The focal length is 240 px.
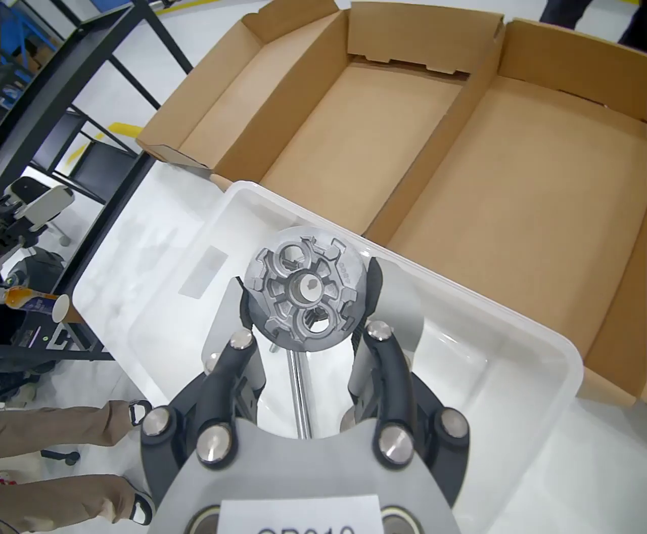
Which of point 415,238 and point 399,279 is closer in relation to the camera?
point 399,279

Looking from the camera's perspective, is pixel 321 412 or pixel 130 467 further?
pixel 130 467

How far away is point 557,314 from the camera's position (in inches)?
8.54

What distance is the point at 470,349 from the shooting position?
8.59 inches

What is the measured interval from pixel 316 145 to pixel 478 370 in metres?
0.336

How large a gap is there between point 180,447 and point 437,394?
8.77 inches

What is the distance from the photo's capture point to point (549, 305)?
0.726 ft

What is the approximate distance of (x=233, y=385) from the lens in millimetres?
72

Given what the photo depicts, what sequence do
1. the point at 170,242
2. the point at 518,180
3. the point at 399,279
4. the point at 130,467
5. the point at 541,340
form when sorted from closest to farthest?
1. the point at 399,279
2. the point at 541,340
3. the point at 518,180
4. the point at 170,242
5. the point at 130,467

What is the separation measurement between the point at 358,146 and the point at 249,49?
33.2 cm

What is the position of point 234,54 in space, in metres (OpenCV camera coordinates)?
(-0.156, -0.396, 0.434)

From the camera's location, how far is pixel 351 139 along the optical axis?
13.13 inches

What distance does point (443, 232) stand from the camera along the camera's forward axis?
0.266m

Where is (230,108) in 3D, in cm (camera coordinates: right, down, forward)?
(-15.5, -27.8, 42.3)

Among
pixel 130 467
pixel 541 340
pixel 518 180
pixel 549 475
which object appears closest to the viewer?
pixel 541 340

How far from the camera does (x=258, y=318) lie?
0.110m

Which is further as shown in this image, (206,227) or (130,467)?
(130,467)

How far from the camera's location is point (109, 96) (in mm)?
2044

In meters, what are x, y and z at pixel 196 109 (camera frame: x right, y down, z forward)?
(-0.223, -0.286, 0.433)

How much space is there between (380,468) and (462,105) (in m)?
0.326

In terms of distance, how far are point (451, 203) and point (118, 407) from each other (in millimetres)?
1278

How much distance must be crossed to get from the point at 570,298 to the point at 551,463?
145 millimetres

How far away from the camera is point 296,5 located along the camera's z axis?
1.169 feet
